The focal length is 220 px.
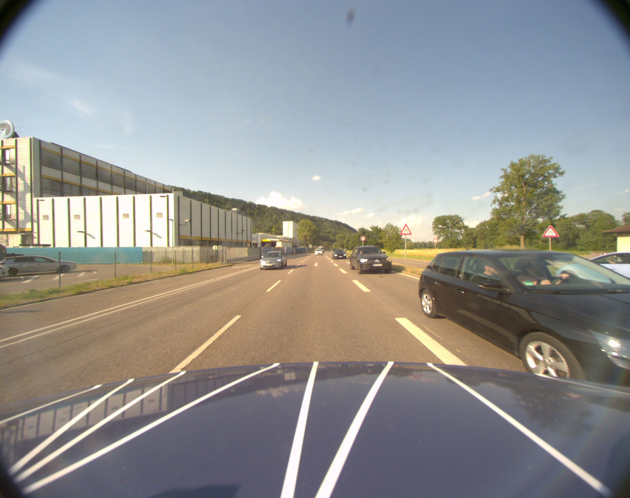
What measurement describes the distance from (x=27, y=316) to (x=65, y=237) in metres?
37.6

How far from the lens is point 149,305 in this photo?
281 inches

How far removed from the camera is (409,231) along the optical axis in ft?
47.5

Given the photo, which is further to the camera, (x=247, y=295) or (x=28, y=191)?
(x=28, y=191)

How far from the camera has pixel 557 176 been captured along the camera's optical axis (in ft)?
243

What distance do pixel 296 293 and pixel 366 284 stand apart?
11.7 ft

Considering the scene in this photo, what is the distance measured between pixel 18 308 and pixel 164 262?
2011 cm

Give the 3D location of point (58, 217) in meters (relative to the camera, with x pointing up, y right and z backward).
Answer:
(4.90, -36.60, -31.48)

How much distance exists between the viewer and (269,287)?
32.3 feet

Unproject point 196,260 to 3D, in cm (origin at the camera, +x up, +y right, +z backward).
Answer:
(-100, -1357, -2499)

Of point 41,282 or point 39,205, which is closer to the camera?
point 41,282

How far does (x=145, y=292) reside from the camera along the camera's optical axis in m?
9.31

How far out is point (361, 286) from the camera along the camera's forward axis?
9541 millimetres

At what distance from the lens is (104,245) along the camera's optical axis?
30.7 metres

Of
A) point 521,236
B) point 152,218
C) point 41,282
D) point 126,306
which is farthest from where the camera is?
point 521,236

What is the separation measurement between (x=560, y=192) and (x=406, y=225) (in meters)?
104

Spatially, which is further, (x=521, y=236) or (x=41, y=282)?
(x=521, y=236)

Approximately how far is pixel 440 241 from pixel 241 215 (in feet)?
130

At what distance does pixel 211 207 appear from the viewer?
124ft

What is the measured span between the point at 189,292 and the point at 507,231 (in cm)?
10260

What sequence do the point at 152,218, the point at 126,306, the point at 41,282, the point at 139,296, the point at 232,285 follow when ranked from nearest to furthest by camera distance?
the point at 126,306
the point at 139,296
the point at 232,285
the point at 41,282
the point at 152,218

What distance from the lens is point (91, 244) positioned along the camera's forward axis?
30984 mm

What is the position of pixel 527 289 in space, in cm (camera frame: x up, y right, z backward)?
(-62, 342, -358)
